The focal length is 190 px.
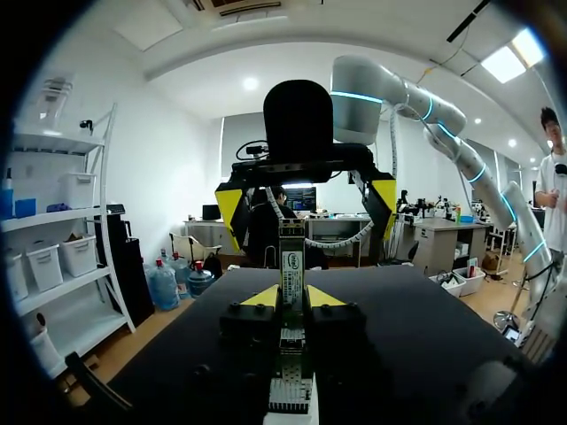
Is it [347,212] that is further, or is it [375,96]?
[347,212]

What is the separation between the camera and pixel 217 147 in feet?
9.852

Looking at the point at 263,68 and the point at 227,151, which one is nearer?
the point at 263,68

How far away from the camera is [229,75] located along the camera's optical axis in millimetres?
1667

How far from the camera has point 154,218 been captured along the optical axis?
5.911 feet

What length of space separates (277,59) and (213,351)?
2267 mm

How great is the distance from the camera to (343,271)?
23.94 inches

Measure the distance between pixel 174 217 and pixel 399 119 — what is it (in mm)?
3912

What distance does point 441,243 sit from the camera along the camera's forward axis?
1.455m

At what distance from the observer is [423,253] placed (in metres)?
1.612

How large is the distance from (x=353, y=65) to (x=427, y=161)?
3331 mm

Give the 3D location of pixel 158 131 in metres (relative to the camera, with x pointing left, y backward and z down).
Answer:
(1.694, -1.721, -1.076)

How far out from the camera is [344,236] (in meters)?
2.829

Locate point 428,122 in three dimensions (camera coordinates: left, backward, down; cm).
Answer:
(-31.5, -30.5, -21.8)

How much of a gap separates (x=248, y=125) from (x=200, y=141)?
0.886m

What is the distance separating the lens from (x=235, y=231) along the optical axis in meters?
0.111

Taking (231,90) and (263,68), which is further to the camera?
(231,90)
